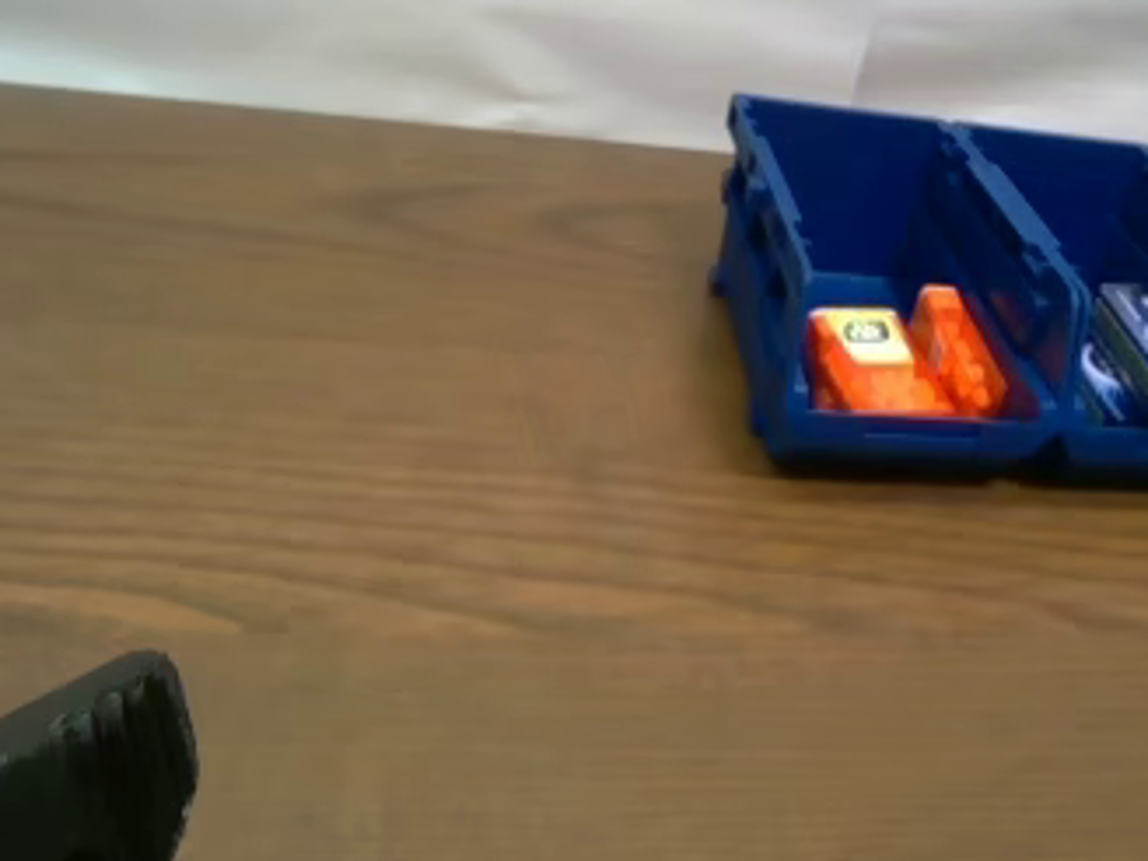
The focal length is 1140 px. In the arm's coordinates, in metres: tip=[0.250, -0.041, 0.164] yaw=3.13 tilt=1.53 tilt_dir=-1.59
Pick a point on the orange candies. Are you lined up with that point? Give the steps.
Orange candies: pixel (887, 355)
Spot straight below the gripper: below the picture
Offset right in the picture ≈ 0.069 m
Offset up in the picture ≈ 0.299 m
Picture right, in the arm's axes = (cos(yaw), sin(yaw)) = (cos(3.13), sin(3.13)) = (-1.000, 0.012)
Picture up, in the arm's axes = (-sin(yaw), cos(yaw)) = (-0.012, -1.000)
Move = offset right · picture right + offset up · picture up = 0.069 · (-1.000, 0.012) + 0.299 · (-0.012, -1.000) = (-0.073, -0.298) m
New position = tip + move = (0.250, -0.041) + (-0.073, -0.298) = (0.177, -0.339) m
Distance to move = √((-0.073)² + (-0.298)²) = 0.307 m
Lined up (within 0.02 m)? 0.307 ≥ 0.02, so no
